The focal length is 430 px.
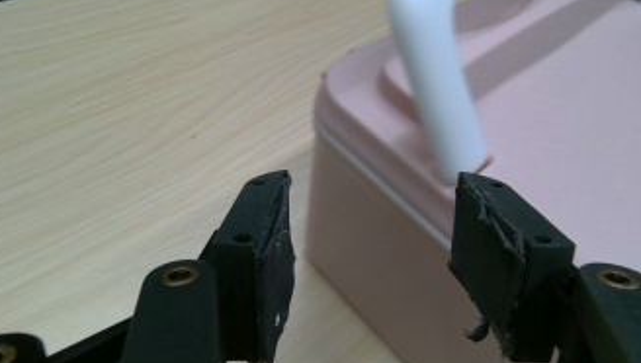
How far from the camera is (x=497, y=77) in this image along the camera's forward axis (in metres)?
0.201

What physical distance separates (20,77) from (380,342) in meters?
0.365

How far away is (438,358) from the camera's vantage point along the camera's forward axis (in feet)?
0.715

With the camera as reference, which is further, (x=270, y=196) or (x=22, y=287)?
(x=22, y=287)

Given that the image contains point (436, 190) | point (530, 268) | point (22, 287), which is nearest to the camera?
point (530, 268)

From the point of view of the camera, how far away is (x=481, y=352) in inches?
7.44

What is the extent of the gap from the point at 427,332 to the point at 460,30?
0.160 metres

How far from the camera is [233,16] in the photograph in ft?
1.498

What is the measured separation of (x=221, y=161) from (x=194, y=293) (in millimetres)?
278

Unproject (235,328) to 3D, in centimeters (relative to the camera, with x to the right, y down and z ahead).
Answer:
(-1.5, 2.7, 7.7)

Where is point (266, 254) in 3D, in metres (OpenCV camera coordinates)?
(-0.010, 0.013, 0.076)

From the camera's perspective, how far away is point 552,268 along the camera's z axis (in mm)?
71

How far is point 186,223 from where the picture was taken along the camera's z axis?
0.299 meters

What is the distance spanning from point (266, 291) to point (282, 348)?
194 millimetres

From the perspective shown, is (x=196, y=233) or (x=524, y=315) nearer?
(x=524, y=315)

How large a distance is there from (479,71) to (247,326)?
6.85 inches

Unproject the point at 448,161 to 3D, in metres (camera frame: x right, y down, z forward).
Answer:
(0.045, -0.007, 0.148)

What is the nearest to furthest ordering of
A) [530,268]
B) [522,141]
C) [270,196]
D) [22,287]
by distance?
[530,268] → [270,196] → [522,141] → [22,287]

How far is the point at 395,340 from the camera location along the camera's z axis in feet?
0.806

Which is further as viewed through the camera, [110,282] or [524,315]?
[110,282]

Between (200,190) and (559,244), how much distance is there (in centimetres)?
27.8

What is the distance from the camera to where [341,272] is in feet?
0.846

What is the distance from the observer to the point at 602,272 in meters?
0.067
